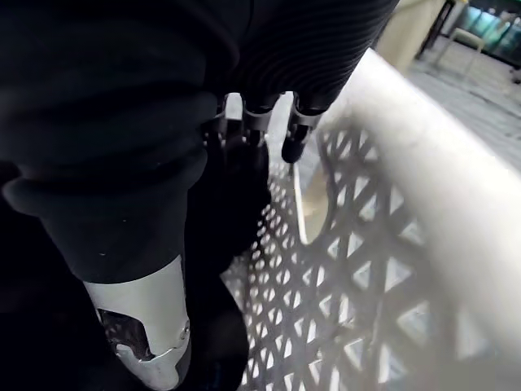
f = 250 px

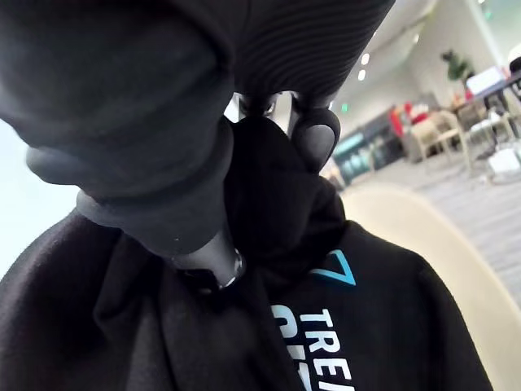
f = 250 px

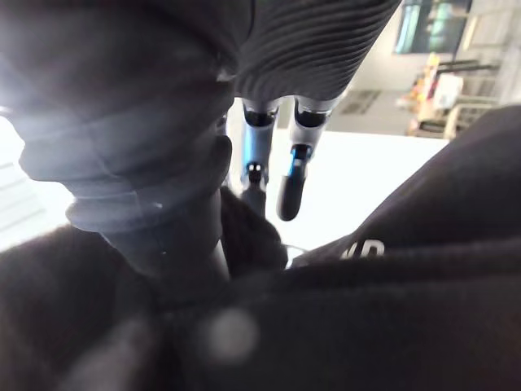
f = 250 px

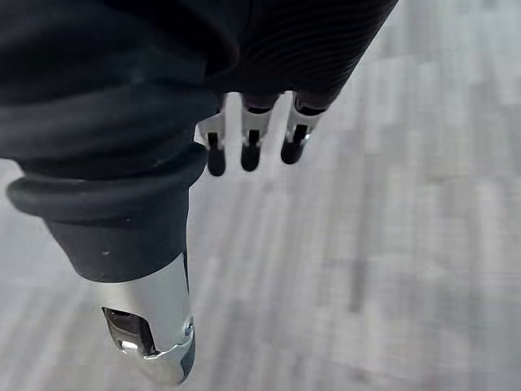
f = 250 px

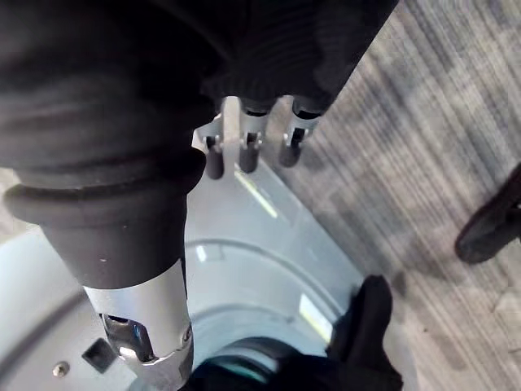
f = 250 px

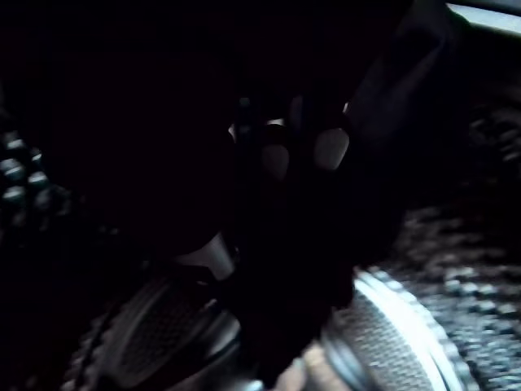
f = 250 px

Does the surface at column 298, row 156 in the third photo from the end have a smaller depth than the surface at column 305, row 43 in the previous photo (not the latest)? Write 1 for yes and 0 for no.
0

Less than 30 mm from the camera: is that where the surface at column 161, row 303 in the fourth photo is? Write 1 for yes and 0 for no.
0

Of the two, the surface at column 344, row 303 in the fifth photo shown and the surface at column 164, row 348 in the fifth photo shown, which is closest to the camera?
the surface at column 164, row 348 in the fifth photo shown

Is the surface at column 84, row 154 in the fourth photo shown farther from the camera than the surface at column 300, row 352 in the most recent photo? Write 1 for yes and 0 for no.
0

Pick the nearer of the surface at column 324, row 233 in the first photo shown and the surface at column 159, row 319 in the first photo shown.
the surface at column 159, row 319 in the first photo shown

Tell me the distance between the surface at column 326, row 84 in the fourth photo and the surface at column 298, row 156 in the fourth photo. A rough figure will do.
about 154 mm

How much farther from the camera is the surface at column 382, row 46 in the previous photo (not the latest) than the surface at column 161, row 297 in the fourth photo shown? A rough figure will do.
337 mm

